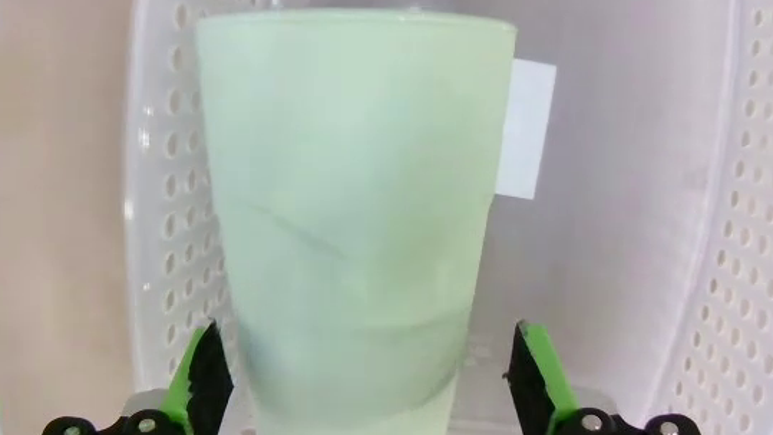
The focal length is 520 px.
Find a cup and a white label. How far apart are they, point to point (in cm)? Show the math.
Cup: pixel (349, 226), depth ≈ 10.5 cm
White label: pixel (528, 132), depth ≈ 19.4 cm
Offset in the image plane ≈ 7.2 cm
Depth offset = 19.4 − 10.5 = 8.9 cm
Total distance = √(offset in the image plane² + depth offset²) = √(7.2² + 8.9²) = 11.4 cm
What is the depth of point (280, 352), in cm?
12.5
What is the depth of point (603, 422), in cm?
9.1
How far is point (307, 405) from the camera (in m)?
0.130
